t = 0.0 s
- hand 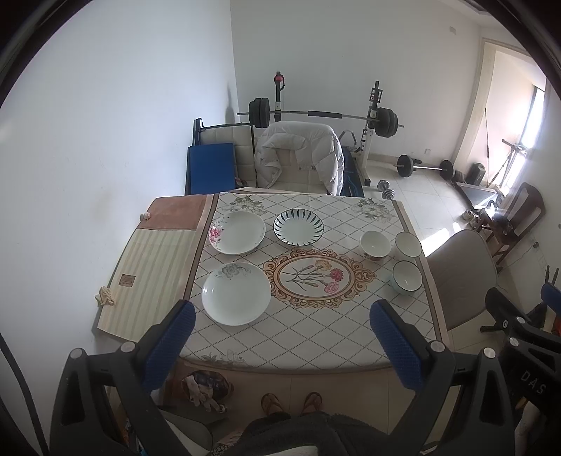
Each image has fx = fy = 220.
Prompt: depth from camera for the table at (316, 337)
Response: 54.1 cm

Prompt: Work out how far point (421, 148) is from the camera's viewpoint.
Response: 227.2 cm

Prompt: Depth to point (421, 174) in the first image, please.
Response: 240.1 cm

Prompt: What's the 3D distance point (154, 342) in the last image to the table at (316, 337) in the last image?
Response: 53.6 cm

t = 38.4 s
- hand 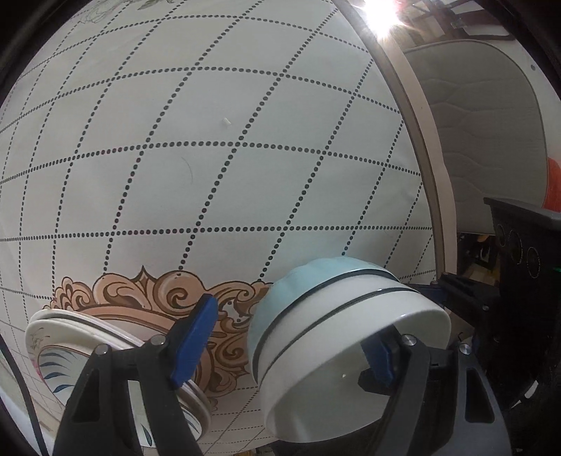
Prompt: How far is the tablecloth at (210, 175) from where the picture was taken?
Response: 12.9 cm

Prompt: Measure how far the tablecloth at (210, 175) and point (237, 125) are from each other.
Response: 3.8 cm

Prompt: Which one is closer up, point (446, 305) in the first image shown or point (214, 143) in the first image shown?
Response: point (446, 305) in the first image shown

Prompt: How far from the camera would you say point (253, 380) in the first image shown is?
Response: 52.3 cm

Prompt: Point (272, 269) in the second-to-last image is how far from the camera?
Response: 68.5 cm

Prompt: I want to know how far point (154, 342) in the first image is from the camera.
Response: 7.8 cm

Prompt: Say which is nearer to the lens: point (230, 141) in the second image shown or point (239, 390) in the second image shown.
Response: point (230, 141) in the second image shown

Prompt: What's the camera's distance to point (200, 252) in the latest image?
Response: 14.0 cm

